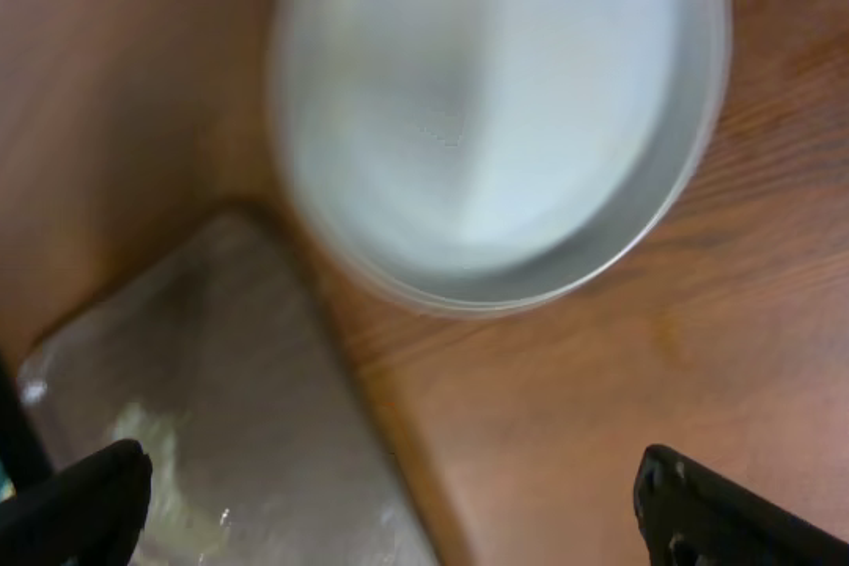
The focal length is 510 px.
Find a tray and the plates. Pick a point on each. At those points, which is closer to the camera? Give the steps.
Tray: pixel (208, 415), depth: about 38.9 cm
Plates: pixel (497, 143), depth: about 23.0 cm
Depths: 23.0 < 38.9
Closer to the camera: plates
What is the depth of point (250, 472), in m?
0.379
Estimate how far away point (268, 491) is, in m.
0.374
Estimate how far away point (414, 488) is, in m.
0.306
